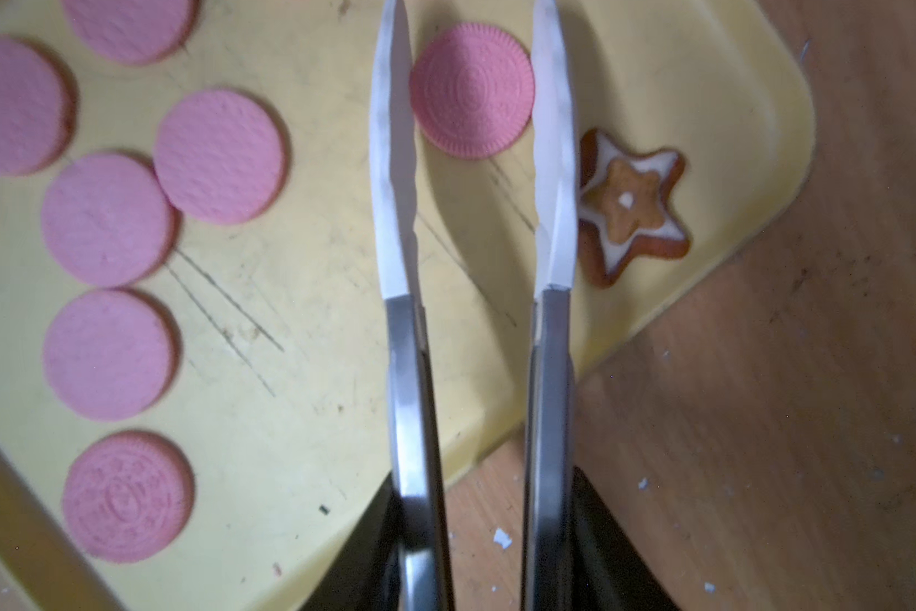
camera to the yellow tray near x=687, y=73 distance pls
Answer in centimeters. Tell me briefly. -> 13.3cm from the camera.
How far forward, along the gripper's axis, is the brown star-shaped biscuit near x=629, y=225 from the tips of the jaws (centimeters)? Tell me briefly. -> Something like 5.1cm.
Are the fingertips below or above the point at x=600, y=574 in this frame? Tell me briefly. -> In the frame, the fingertips are above the point at x=600, y=574.
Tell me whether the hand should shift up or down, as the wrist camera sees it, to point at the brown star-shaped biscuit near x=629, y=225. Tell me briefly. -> Up, as the camera sees it.
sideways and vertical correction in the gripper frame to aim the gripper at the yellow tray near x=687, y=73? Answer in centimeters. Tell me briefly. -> It's 7.4cm to the right and 8.9cm up.
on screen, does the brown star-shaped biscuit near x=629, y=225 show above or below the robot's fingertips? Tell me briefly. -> The brown star-shaped biscuit near x=629, y=225 appears above the robot's fingertips in the shot.
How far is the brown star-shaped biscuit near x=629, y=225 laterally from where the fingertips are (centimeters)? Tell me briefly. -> About 4.8cm to the right.
